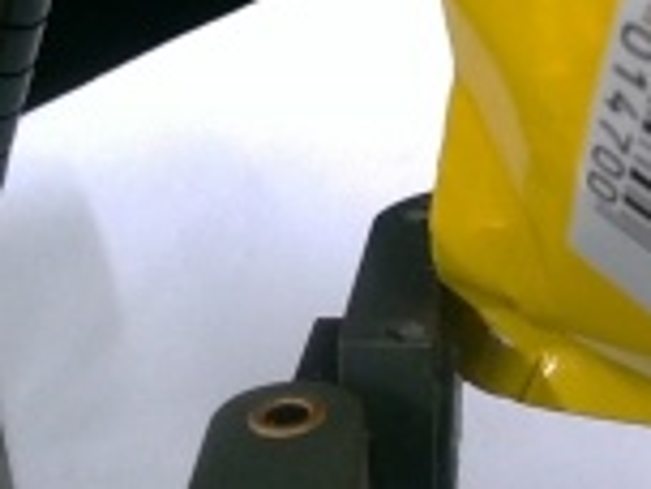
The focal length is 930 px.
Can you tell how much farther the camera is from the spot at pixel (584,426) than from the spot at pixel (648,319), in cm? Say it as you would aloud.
Sixteen centimetres
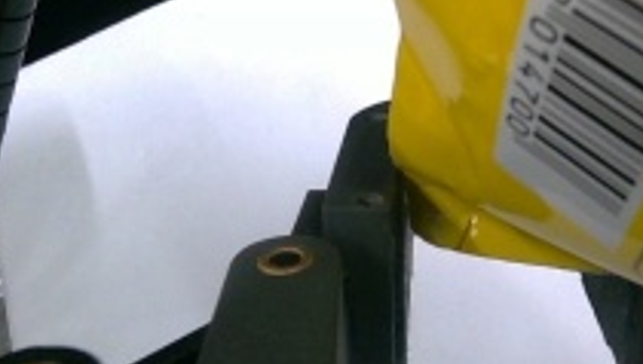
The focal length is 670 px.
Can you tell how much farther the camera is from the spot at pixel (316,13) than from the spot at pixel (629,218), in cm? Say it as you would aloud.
Thirty centimetres
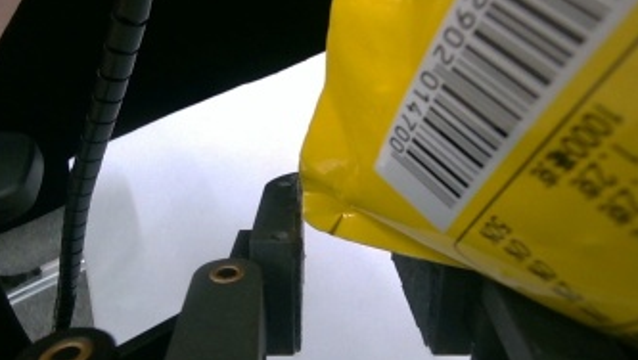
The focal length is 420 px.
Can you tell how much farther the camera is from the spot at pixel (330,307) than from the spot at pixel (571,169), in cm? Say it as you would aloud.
Nineteen centimetres
